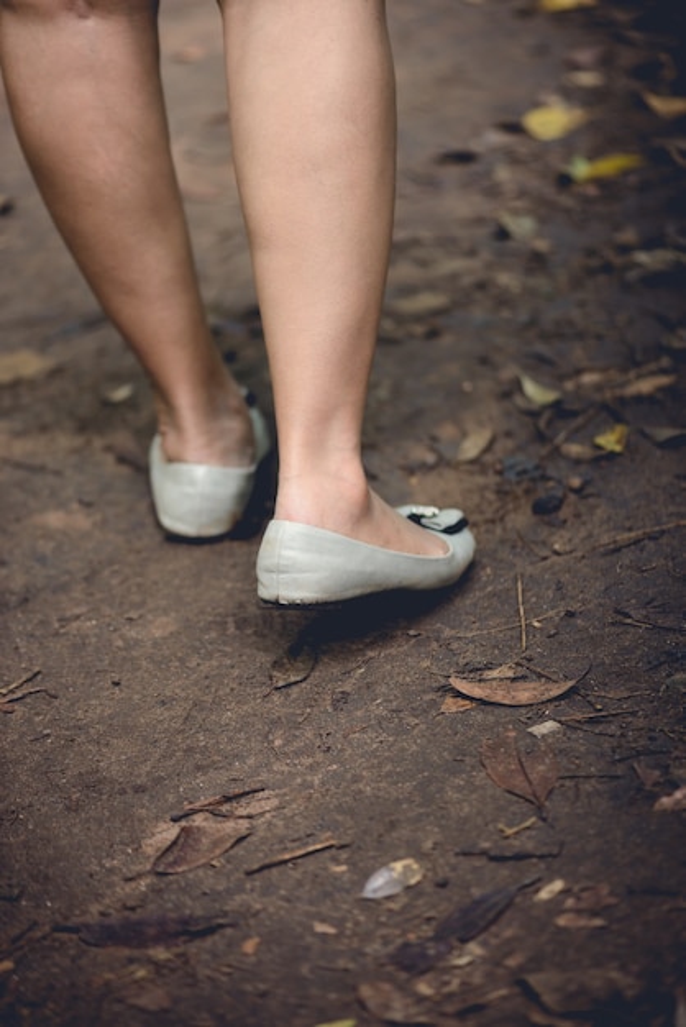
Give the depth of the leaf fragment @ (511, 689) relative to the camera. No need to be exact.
51 in.
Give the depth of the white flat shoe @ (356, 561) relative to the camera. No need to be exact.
51 in.
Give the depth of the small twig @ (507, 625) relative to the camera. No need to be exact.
54 in.
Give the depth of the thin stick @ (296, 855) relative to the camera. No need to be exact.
46 in.
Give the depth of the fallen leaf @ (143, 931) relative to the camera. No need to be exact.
45 in.
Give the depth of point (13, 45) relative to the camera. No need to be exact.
53 in.
